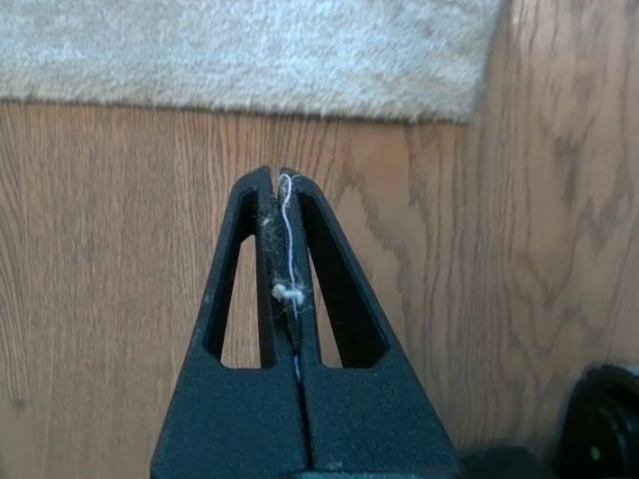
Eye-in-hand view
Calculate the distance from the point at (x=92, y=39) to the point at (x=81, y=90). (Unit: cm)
around 4.0 centimeters

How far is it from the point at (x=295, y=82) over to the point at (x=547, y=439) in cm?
around 41.8 centimeters

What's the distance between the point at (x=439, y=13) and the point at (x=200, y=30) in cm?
around 17.3 centimeters

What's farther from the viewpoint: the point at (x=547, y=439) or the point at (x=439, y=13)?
the point at (x=547, y=439)

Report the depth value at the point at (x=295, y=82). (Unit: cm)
around 43.7 centimeters

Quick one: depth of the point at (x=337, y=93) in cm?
around 43.8 centimeters

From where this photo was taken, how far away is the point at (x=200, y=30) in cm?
around 42.6 centimeters

